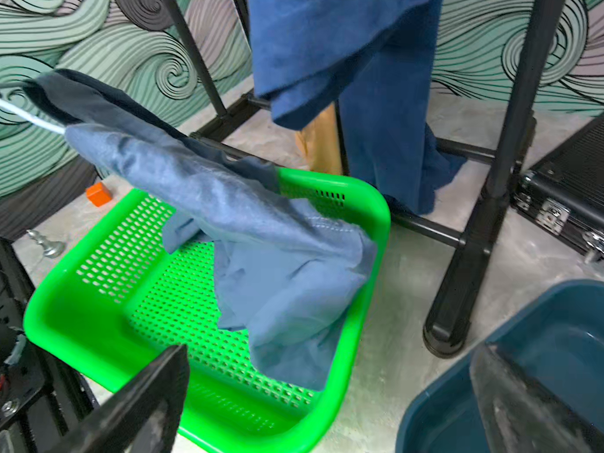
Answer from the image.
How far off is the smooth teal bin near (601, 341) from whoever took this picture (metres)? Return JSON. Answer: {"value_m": 0.285}
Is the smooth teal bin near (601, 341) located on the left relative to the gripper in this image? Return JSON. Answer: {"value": false}
